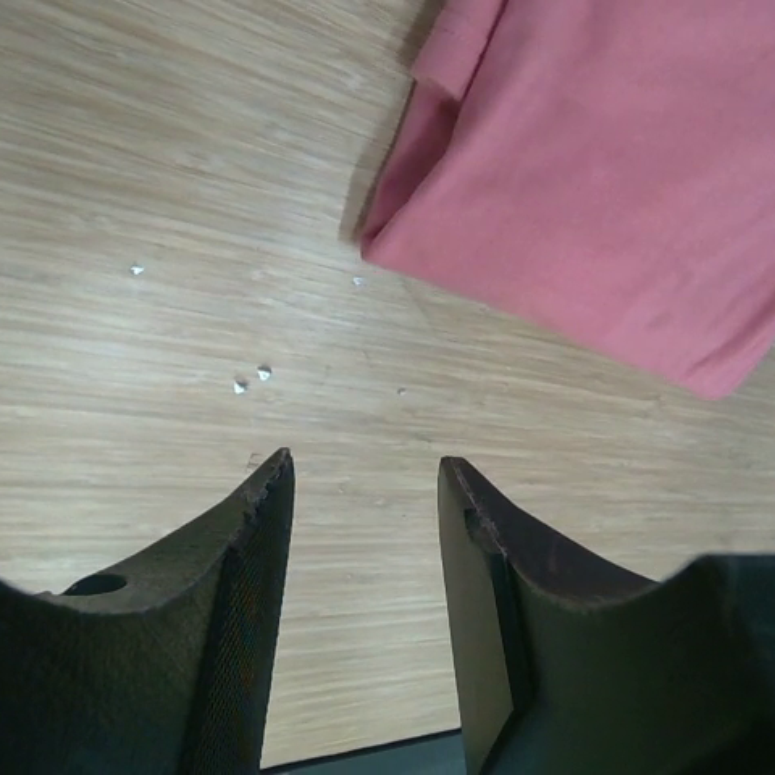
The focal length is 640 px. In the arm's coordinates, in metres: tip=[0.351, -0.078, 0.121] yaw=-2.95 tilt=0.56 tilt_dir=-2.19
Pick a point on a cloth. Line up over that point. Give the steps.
Cloth: at (646, 178)
Where the gripper would land: (250, 309)
Error right in the picture ≈ 0.157 m
Error up in the picture ≈ 0.043 m
Picture right, in the arm's axes = (cos(yaw), sin(yaw)) = (cos(-2.95), sin(-2.95)) = (-0.982, -0.190)
Picture up, in the arm's axes = (-sin(yaw), cos(yaw)) = (0.190, -0.982)
Move = error right * picture right + error up * picture up = 0.157 * (-0.982, -0.190) + 0.043 * (0.190, -0.982) = (-0.146, -0.072) m
Target = tip + move = (0.351, -0.078) + (-0.146, -0.072) = (0.205, -0.150) m
Distance to move = sqrt((-0.146)^2 + (-0.072)^2) = 0.163 m
Lined up before moving (within 0.02 m)? 0.163 >= 0.02, so no
